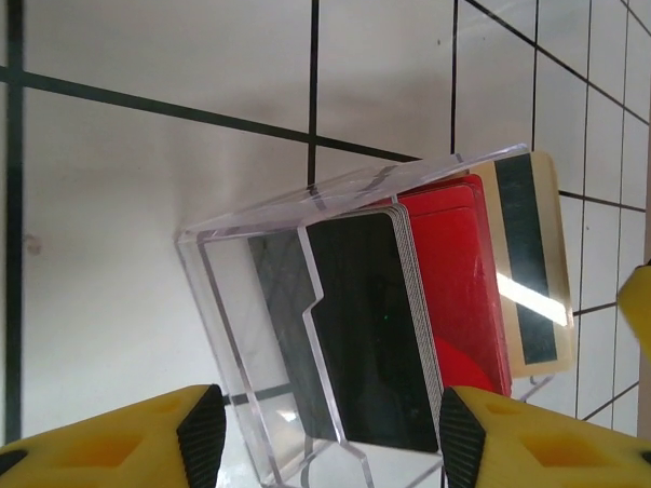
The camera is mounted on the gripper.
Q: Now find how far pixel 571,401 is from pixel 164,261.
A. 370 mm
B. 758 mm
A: A
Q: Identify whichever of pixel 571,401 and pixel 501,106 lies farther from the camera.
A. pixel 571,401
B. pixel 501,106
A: A
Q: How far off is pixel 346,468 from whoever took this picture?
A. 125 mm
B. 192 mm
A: B
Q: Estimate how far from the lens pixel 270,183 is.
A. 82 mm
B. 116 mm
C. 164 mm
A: C
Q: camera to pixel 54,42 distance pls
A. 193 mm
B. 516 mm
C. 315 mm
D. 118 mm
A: D
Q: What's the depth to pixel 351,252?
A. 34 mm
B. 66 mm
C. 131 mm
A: C
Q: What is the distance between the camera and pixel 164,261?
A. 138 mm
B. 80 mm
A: A
